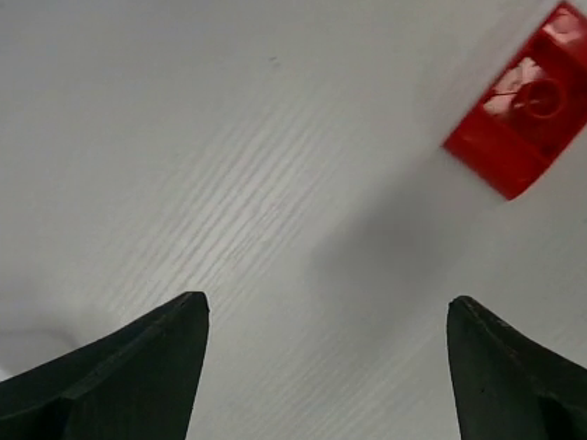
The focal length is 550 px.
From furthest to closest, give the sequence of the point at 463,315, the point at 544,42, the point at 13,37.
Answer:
the point at 13,37 > the point at 544,42 > the point at 463,315

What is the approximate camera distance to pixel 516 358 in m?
0.094

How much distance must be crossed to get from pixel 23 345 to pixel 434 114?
0.640ft

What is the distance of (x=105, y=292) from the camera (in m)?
0.231

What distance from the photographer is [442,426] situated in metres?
0.206

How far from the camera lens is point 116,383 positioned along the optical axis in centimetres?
9.4

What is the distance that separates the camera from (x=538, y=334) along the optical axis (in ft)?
0.638

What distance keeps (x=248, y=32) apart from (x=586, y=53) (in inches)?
4.59

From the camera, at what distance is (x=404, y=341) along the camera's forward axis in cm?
20.6

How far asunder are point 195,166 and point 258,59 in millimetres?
47

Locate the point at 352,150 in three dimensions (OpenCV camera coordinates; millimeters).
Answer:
(22, -25, 203)

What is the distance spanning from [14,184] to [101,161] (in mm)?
40

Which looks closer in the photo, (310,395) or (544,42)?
(544,42)

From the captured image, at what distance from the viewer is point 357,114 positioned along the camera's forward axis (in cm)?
20.1

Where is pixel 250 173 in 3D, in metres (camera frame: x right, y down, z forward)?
(-0.016, -0.018, 0.212)

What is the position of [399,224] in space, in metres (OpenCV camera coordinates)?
(0.040, 0.002, 0.202)

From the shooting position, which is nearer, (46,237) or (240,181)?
(240,181)

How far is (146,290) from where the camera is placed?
227 mm

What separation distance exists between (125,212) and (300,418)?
0.109 meters

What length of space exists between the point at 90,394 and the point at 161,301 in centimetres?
14.3

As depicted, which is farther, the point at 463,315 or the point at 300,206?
the point at 300,206

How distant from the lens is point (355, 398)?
0.213m

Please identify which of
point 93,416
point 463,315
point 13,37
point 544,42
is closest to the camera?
point 93,416
